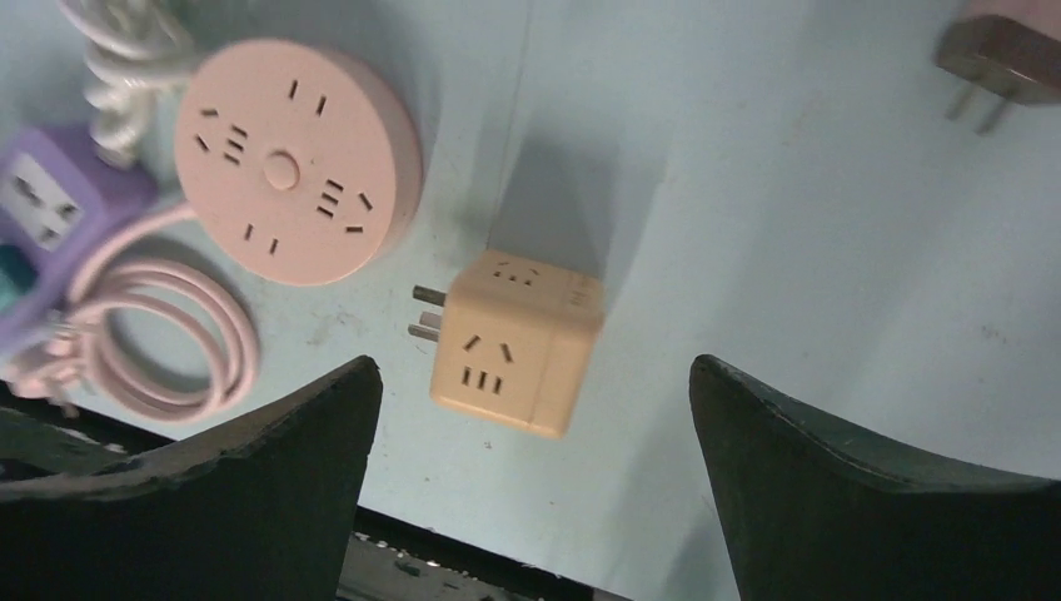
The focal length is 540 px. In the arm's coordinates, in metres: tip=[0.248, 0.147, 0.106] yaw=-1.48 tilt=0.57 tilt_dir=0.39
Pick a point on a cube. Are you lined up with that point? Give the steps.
Cube: pixel (514, 342)
Going straight down, the gripper lands at: (561, 300)
Gap right in the image: about -0.015 m
Gap up in the image: about -0.014 m
Image right, in the arm's axes = (cos(yaw), sin(yaw)) = (cos(-1.48), sin(-1.48)) = (0.091, -0.996)
Image up, in the arm's axes = (-sin(yaw), cos(yaw)) = (0.996, 0.091)
Move = gap right * image right + gap up * image up = -0.015 * (0.091, -0.996) + (-0.014) * (0.996, 0.091) = (-0.015, 0.014) m
Goal = tip + move = (0.248, 0.147) + (-0.015, 0.014) = (0.233, 0.161) m
Distance to move = sqrt((-0.015)^2 + 0.014^2) = 0.021 m
Lined up (within 0.02 m)? 0.021 >= 0.02, so no
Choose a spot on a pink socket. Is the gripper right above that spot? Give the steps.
Pink socket: pixel (297, 177)
Going straight down, the gripper lands at: (561, 300)
Gap right in the image: about -0.112 m
Gap up in the image: about 0.042 m
Image right, in the arm's axes = (cos(yaw), sin(yaw)) = (cos(-1.48), sin(-1.48)) = (0.091, -0.996)
Image up, in the arm's axes = (-sin(yaw), cos(yaw)) = (0.996, 0.091)
Move = gap right * image right + gap up * image up = -0.112 * (0.091, -0.996) + 0.042 * (0.996, 0.091) = (0.032, 0.115) m
Goal = tip + move = (0.248, 0.147) + (0.032, 0.115) = (0.280, 0.262) m
Distance to move = sqrt(0.032^2 + 0.115^2) = 0.119 m
Lined up (within 0.02 m)? 0.119 >= 0.02, so no
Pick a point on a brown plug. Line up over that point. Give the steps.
Brown plug: pixel (1001, 56)
Going straight down, the gripper lands at: (561, 300)
Gap right in the image: about 0.139 m
Gap up in the image: about 0.082 m
Image right, in the arm's axes = (cos(yaw), sin(yaw)) = (cos(-1.48), sin(-1.48)) = (0.091, -0.996)
Image up, in the arm's axes = (-sin(yaw), cos(yaw)) = (0.996, 0.091)
Move = gap right * image right + gap up * image up = 0.139 * (0.091, -0.996) + 0.082 * (0.996, 0.091) = (0.094, -0.131) m
Goal = tip + move = (0.248, 0.147) + (0.094, -0.131) = (0.342, 0.016) m
Distance to move = sqrt(0.094^2 + (-0.131)^2) = 0.161 m
Lined up to begin with (within 0.02 m)? 0.161 >= 0.02, so no
